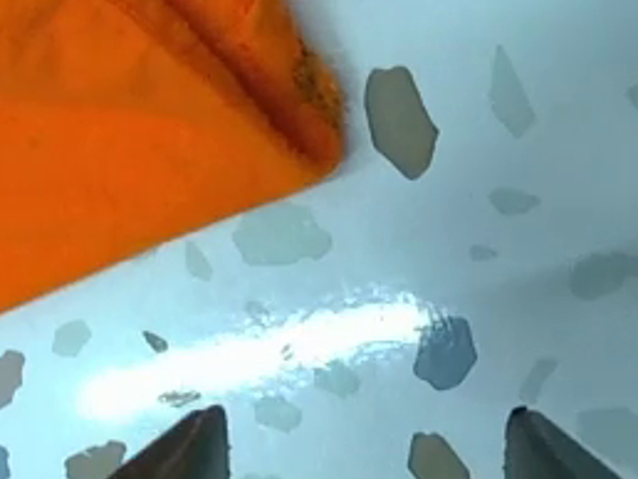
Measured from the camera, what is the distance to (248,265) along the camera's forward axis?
0.197 meters

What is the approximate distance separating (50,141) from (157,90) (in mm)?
26

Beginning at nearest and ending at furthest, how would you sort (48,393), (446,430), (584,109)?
(584,109) < (446,430) < (48,393)

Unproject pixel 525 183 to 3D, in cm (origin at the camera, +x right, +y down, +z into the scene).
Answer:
(3.7, -1.0, 17.4)

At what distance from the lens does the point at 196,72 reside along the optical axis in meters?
0.174

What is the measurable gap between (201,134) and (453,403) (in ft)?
0.233

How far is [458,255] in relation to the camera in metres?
0.182

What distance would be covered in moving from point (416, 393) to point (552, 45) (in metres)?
0.072

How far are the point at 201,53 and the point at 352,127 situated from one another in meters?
0.030

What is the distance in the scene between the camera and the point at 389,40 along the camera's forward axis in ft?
0.575

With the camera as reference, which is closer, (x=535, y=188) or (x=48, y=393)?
(x=535, y=188)

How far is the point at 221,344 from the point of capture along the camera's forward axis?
204mm

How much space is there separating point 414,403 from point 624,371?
4.2 centimetres

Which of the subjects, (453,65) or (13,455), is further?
(13,455)

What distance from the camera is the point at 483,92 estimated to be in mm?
172

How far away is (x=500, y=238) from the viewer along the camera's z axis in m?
0.178

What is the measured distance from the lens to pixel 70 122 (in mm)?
187

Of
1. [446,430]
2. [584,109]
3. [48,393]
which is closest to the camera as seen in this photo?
[584,109]

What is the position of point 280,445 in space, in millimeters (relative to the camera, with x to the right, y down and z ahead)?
(-8, 44, 206)

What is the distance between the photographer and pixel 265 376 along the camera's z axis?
20.3 cm

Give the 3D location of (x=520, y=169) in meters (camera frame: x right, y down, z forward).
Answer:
(0.036, -0.012, 0.174)

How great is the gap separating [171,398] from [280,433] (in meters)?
0.026
